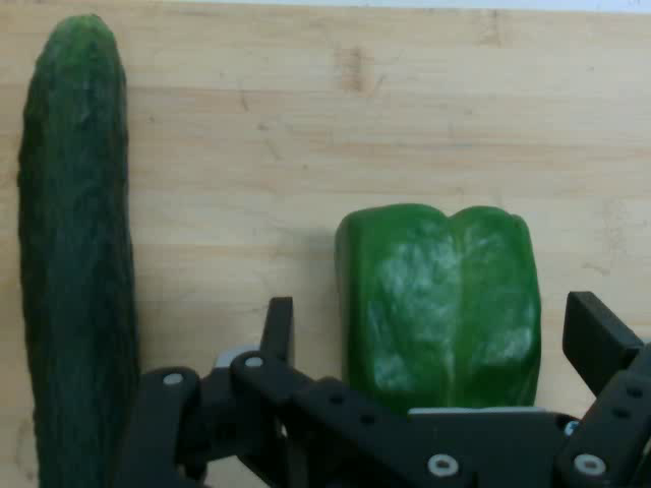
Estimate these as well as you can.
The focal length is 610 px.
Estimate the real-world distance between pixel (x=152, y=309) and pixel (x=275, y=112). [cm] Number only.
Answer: 10.3
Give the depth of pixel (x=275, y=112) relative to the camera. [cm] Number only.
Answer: 27.8
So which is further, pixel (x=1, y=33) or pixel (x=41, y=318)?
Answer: pixel (x=1, y=33)
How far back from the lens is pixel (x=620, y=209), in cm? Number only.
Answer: 26.4
